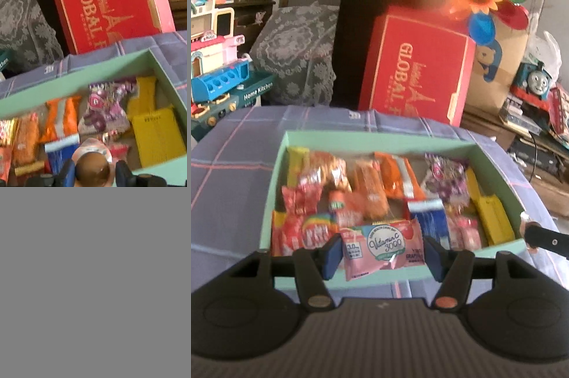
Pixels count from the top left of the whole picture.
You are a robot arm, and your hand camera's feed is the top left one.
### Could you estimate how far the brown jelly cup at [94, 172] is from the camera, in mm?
134 mm

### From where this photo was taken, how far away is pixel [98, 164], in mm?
137 mm

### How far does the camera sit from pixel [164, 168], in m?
0.213 m

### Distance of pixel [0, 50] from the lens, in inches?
46.8 in

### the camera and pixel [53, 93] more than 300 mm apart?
yes

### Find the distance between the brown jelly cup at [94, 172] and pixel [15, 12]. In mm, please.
1119 mm

